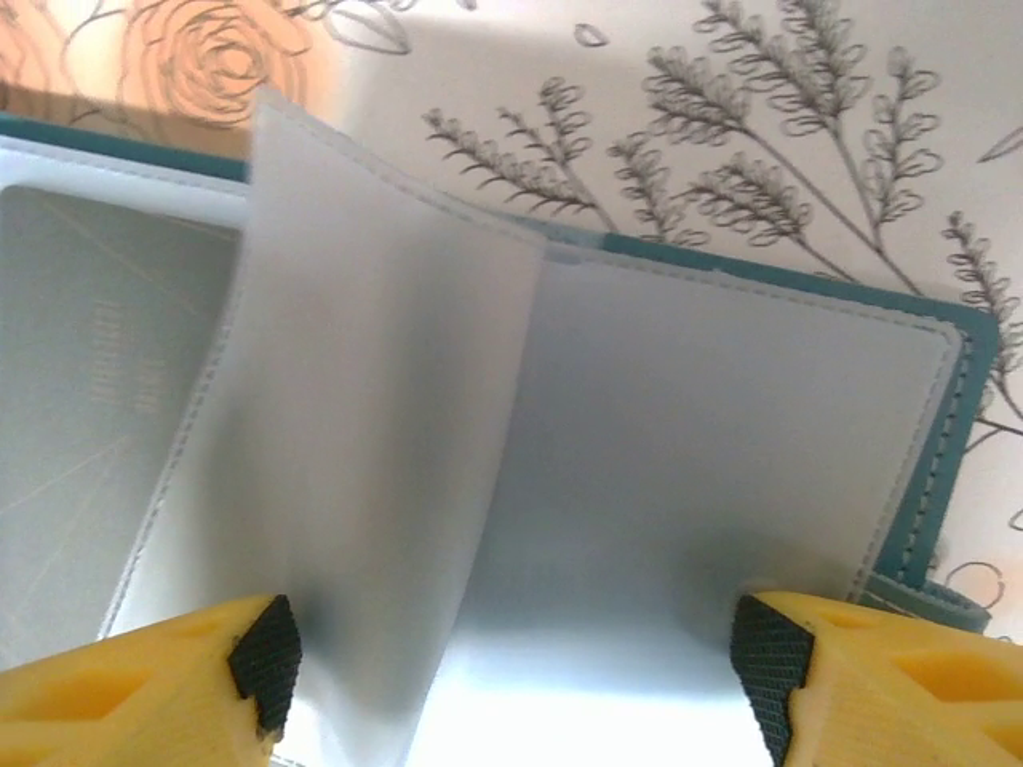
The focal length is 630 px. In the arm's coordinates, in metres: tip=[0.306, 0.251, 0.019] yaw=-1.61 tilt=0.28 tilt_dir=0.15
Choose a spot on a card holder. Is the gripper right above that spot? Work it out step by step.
Card holder: pixel (953, 432)
Going straight down, the gripper lands at: (524, 609)
Gap right in the picture ~ 0.064 m
Gap up in the picture ~ 0.027 m
Picture right, in the arm's axes = (cos(yaw), sin(yaw)) = (cos(-1.61), sin(-1.61)) = (-0.039, -0.999)
Picture up, in the arm's axes = (-sin(yaw), cos(yaw)) = (0.999, -0.039)
Move = gap right * picture right + gap up * picture up = 0.064 * (-0.039, -0.999) + 0.027 * (0.999, -0.039) = (0.024, -0.065) m
Target = tip + move = (0.306, 0.251) + (0.024, -0.065) = (0.330, 0.186) m
Length of the move = sqrt(0.024**2 + (-0.065)**2) = 0.069 m
Lined up (within 0.02 m)? 0.069 >= 0.02, so no
